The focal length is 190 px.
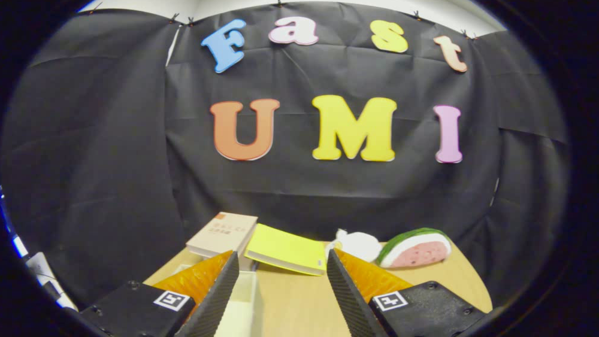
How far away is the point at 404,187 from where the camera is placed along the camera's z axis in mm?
776

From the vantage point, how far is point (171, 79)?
809 millimetres

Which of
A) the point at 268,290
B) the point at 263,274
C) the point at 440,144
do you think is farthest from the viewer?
the point at 440,144

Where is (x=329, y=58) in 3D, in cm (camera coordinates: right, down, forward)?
(14.8, -58.6, 75.4)

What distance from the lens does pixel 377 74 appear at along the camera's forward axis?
2.404 feet

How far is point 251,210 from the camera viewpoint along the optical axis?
34.93 inches

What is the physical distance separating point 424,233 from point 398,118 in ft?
1.815

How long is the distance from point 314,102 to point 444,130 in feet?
2.101

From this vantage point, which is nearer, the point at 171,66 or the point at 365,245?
the point at 365,245

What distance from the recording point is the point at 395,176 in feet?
2.556

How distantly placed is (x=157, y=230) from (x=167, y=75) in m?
1.012

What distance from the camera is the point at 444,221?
0.755m

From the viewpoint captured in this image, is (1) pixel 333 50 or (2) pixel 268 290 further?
(1) pixel 333 50

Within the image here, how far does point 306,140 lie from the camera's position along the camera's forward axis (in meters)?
0.826

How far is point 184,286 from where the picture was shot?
0.251ft

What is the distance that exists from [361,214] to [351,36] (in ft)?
3.278

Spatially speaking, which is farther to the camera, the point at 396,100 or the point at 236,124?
the point at 236,124

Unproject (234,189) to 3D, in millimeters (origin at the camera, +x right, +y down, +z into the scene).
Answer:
(-312, 115, 890)

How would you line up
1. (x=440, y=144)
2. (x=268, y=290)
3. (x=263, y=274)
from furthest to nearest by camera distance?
(x=440, y=144), (x=263, y=274), (x=268, y=290)

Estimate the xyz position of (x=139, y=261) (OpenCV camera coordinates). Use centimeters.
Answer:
(-81.0, 54.5, 60.3)

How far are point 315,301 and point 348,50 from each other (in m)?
1.127

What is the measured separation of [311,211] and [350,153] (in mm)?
339

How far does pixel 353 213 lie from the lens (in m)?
0.821
